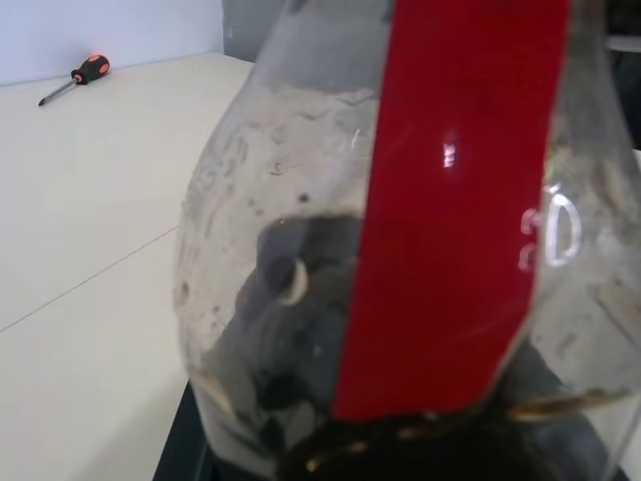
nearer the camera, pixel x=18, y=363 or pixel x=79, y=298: pixel x=18, y=363
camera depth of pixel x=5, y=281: 9.3 inches
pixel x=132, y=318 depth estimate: 9.0 inches
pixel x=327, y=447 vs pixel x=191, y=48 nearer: pixel x=327, y=447
